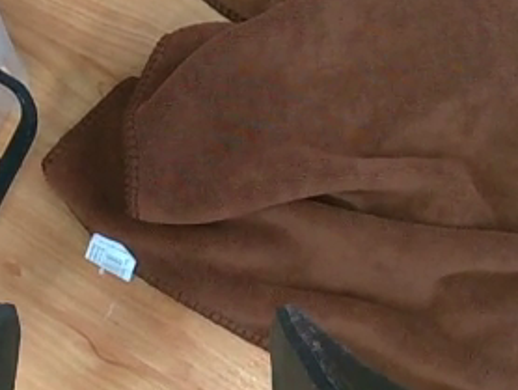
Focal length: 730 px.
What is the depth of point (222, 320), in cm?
34.8
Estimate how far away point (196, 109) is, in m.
0.328
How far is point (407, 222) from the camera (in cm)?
33.0
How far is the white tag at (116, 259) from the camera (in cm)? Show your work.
Real size ≈ 2.4 cm
Edge pixels: (87, 247), (134, 266)
Apparent size = √((134 − 87)² + (266 − 247)²) = 51 px
Depth = focal length × real size ÷ apparent size = 730 × 2.4 ÷ 51 = 34.4 cm
